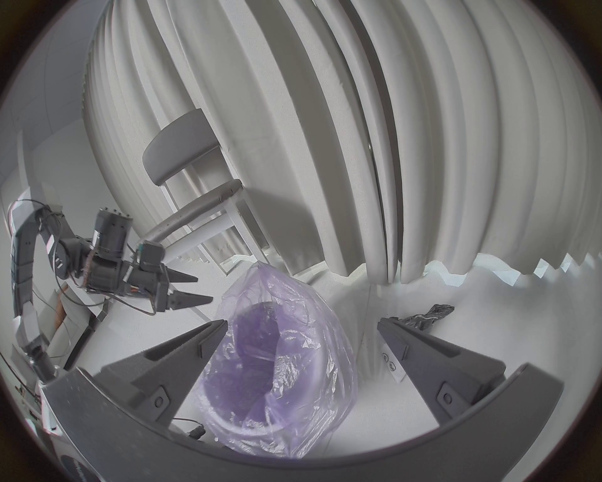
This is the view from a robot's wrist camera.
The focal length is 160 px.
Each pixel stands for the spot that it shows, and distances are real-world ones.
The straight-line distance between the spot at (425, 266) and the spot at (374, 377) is 0.392 m.
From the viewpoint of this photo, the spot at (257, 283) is 0.292 m away.
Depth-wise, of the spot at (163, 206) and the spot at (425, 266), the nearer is the spot at (425, 266).
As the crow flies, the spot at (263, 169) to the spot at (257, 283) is 0.328 m.
